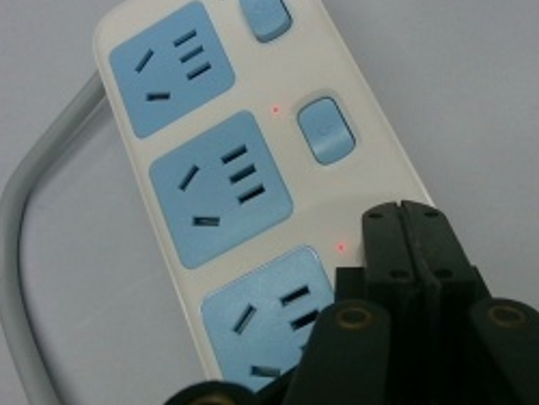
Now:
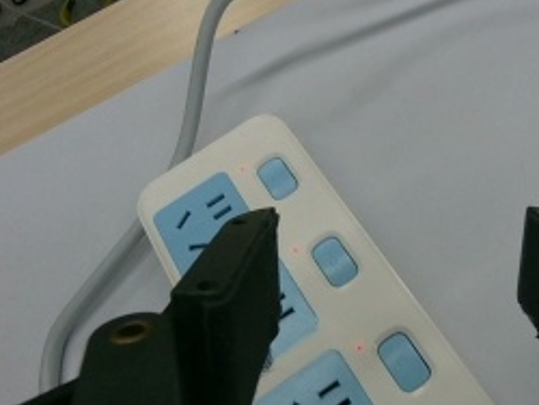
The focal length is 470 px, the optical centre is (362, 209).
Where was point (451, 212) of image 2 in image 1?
[502, 85]
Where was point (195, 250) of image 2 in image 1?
[155, 101]
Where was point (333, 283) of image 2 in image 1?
[319, 159]
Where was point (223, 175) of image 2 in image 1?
[197, 5]
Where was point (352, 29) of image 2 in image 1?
out of view
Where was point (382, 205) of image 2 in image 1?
[410, 69]
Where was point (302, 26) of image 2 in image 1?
out of view
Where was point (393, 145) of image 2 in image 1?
out of view
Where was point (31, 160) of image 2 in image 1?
out of view
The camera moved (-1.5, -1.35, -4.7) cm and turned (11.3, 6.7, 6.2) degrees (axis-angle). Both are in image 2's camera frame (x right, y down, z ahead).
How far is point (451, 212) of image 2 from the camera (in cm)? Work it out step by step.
In image 1: (502, 85)
Lens distortion: small
Without the rotation = (502, 85) rotated by (-11.3, -6.7, -6.2) degrees = (432, 172)
Shift in y = 172 - 212 = -40 px
Pixels from centre = 172 - 209 = -37 px
Depth = (focal length * move down - pixels from centre * move ahead) / shift = (470 * (-1.35) - (-37) * (-4.7)) / (-40) = (-634.5 - 173.9) / (-40) = -808.4 / (-40) = 20.2 cm
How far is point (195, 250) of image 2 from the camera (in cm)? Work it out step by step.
In image 1: (155, 101)
Lens distortion: small
Without the rotation = (155, 101) rotated by (-11.3, -6.7, -6.2) degrees = (85, 219)
Shift in x = 85 - 195 = -110 px
Pixels from centre = 85 - 362 = -277 px
Depth = (focal length * move right - pixels from centre * move ahead) / shift = (470 * (-1.5) - (-277) * (-4.7)) / (-110) = (-705 - 1301.9) / (-110) = -2006.9 / (-110) = 18.2 cm
